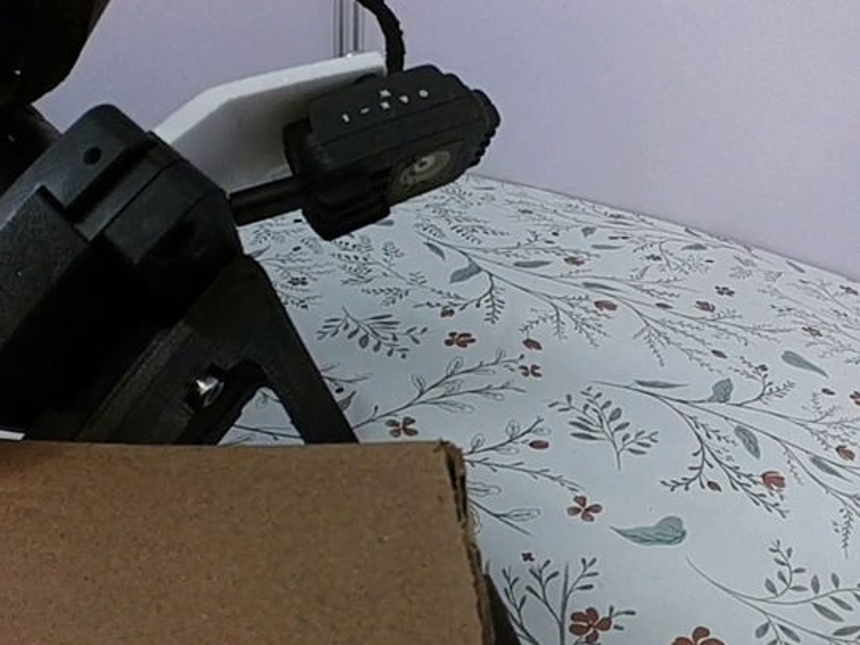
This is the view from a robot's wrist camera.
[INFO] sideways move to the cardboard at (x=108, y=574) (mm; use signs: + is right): -44
